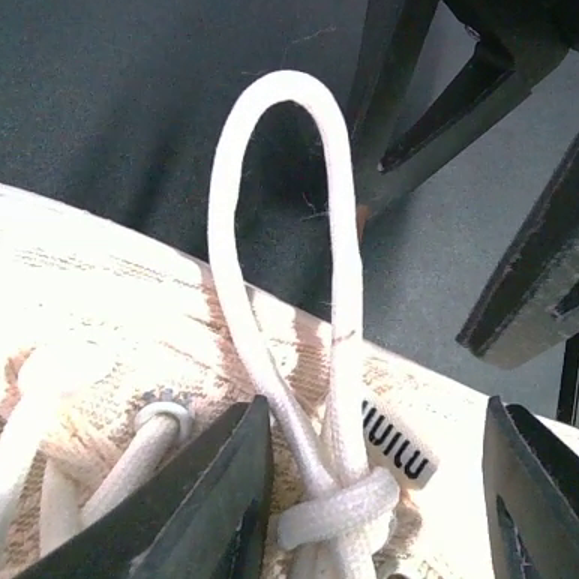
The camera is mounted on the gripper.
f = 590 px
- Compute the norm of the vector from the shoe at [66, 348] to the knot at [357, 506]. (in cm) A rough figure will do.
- 5 cm.
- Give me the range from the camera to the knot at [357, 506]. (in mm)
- 85 mm.
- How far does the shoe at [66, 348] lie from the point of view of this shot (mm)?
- 88 mm.
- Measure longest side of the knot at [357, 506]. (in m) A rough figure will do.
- 0.02 m.
